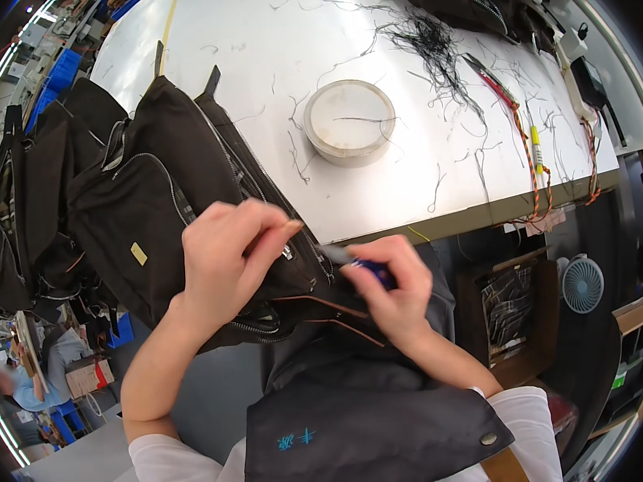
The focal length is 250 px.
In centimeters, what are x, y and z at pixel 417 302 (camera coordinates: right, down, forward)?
(8.6, 5.5, 20.5)

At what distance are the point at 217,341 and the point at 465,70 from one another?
1.492ft

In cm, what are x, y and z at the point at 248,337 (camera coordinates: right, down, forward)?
(-8.3, 11.1, 26.1)

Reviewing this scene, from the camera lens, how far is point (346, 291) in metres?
0.252

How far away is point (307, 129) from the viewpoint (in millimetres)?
229

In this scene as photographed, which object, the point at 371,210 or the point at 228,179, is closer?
the point at 228,179

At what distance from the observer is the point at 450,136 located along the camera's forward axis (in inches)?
9.37

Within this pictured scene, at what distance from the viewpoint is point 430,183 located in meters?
0.244

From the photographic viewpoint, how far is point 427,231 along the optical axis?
0.820 ft

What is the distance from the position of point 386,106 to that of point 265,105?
0.154m

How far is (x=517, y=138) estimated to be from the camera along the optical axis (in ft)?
0.718

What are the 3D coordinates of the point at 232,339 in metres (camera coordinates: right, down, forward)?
(-0.103, 0.115, 0.259)

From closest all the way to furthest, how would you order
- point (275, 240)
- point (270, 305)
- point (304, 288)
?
point (275, 240)
point (304, 288)
point (270, 305)

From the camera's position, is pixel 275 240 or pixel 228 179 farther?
pixel 228 179

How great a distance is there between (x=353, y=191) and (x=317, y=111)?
93 mm

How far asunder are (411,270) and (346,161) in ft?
0.441

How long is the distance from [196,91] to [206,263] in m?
0.304

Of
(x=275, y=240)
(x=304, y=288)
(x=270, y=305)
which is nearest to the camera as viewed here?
(x=275, y=240)

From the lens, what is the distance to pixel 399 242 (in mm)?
218

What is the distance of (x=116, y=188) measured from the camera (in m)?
0.215

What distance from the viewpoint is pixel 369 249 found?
0.213m

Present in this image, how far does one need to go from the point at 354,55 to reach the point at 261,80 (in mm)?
129
